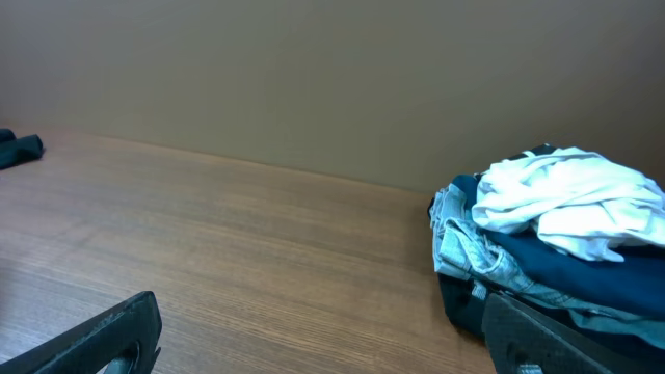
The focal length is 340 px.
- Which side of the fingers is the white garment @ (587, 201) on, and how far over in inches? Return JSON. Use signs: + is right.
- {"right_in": 10.0}
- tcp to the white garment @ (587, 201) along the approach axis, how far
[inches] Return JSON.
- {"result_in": 8.9}
